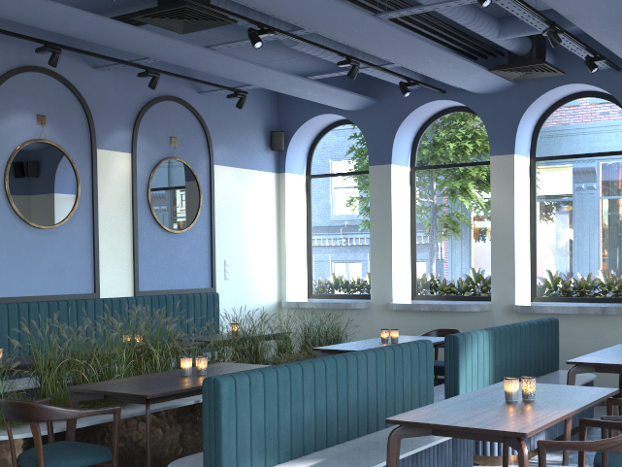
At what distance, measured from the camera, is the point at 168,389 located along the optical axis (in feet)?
16.5

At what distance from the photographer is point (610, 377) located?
29.3ft

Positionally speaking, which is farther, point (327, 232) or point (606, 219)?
point (327, 232)

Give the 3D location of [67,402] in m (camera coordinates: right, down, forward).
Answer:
(-1.61, 1.12, 5.74)

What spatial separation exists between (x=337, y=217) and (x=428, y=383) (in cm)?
598

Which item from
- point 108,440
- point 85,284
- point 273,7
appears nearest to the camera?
point 108,440

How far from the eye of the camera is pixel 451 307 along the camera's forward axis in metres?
9.68

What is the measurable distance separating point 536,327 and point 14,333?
187 inches

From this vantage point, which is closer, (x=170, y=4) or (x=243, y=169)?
(x=170, y=4)

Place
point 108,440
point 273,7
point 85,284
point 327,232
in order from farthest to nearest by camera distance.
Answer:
point 327,232 → point 85,284 → point 273,7 → point 108,440

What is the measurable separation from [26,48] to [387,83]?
423 cm

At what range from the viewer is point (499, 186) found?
382 inches

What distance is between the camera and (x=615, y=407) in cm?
470

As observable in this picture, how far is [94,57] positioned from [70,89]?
0.50 metres

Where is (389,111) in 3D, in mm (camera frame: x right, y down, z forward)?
(962, -1485, 10564)

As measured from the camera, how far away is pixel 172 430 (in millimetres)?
6255

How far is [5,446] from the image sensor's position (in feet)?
17.1

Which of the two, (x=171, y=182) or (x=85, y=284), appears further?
(x=171, y=182)

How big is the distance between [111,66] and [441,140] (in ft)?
13.4

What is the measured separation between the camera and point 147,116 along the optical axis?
962cm

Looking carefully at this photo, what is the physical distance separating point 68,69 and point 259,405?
5.57m

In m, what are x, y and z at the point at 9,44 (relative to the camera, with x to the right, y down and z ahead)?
(-2.77, -1.73, 8.23)

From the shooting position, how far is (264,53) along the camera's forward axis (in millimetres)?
10107
